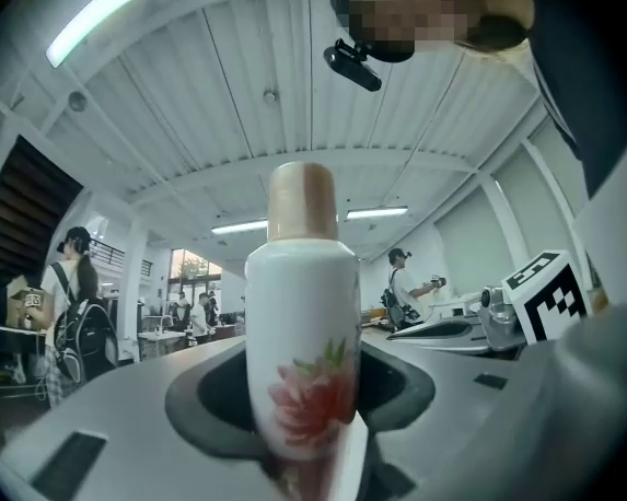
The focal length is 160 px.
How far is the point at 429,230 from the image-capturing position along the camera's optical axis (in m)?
3.785

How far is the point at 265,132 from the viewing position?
5.171 feet

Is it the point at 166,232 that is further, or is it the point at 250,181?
the point at 166,232

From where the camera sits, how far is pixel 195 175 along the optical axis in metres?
1.788

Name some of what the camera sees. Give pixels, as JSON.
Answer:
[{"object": "bottle", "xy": [302, 335]}]

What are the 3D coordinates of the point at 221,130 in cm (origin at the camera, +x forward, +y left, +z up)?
(141.1, 98.1, 131.7)

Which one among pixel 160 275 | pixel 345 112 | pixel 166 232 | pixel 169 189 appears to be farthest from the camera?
pixel 160 275

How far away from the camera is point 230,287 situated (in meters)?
4.689

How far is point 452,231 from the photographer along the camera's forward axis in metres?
3.112

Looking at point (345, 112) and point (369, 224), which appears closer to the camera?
point (345, 112)

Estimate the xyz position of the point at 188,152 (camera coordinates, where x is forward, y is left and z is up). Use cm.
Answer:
(152.4, 149.9, 120.6)

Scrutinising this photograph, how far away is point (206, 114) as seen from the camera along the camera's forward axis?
117.9 cm

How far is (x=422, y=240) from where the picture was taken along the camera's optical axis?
405.1cm

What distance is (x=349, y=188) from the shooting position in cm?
277.2

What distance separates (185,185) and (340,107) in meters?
2.125

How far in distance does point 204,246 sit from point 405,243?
5842 mm

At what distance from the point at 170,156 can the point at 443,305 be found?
5559 mm

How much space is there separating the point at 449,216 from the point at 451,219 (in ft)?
0.307
